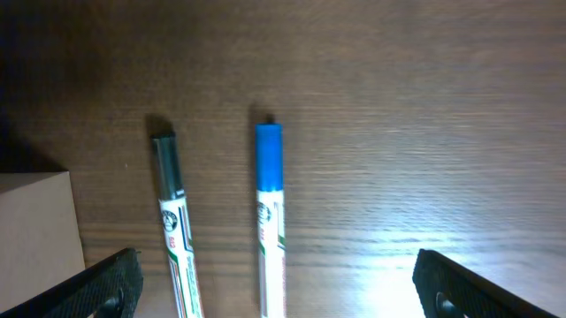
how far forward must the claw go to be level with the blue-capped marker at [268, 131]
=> About 7.8 centimetres
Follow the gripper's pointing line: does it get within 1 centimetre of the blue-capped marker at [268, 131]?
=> No
